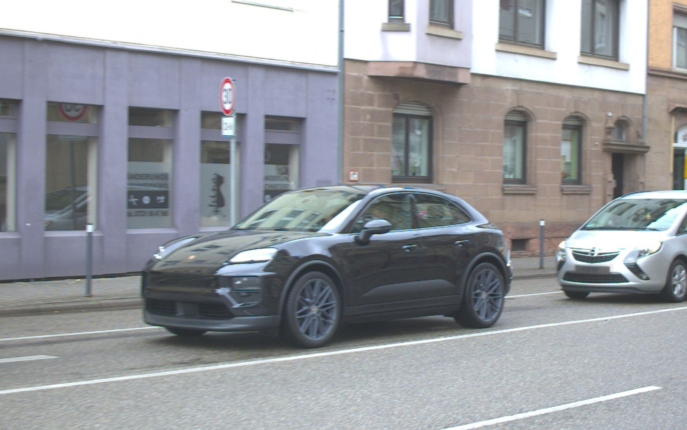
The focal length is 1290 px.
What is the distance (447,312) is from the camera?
46.5ft

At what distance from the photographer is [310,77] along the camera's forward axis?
24.0 m

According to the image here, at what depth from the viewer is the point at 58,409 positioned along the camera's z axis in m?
8.95

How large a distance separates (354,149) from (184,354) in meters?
13.4

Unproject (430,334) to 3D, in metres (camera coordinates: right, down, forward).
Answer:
(0.97, 1.32, 14.37)

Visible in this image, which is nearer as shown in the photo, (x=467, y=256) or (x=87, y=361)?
(x=87, y=361)

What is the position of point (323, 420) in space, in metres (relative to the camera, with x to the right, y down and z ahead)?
(-0.14, 1.40, 8.88)

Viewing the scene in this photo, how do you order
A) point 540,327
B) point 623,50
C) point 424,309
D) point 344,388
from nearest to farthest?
point 344,388 < point 424,309 < point 540,327 < point 623,50

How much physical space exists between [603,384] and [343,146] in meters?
14.3

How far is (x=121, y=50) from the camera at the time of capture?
2069 centimetres

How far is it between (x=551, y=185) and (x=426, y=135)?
4.24 metres

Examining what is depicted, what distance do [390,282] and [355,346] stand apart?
75cm

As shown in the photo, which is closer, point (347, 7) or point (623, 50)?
point (347, 7)

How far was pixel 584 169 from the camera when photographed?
1281 inches

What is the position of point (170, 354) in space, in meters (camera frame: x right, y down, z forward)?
(-1.62, 1.30, 12.11)

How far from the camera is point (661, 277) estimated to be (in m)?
18.1

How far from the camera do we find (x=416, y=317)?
13520 mm

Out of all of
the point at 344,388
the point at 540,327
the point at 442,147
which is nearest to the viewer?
the point at 344,388

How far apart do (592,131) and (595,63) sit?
172 cm

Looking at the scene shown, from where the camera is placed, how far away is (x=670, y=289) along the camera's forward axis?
18.2 meters

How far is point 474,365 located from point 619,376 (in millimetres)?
1298

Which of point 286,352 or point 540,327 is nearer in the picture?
point 286,352

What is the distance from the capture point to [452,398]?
10014mm
